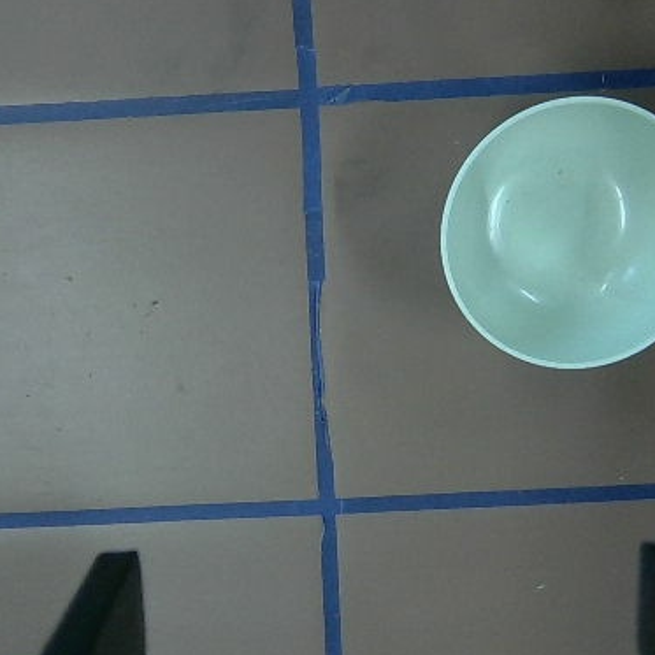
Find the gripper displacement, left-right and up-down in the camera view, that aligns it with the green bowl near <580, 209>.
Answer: 12.8 centimetres right, 5.9 centimetres up.
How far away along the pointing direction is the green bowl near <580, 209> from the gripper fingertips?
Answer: Approximately 30.1 centimetres.
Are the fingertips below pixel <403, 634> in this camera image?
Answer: No.
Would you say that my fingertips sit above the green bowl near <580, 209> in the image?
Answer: No.
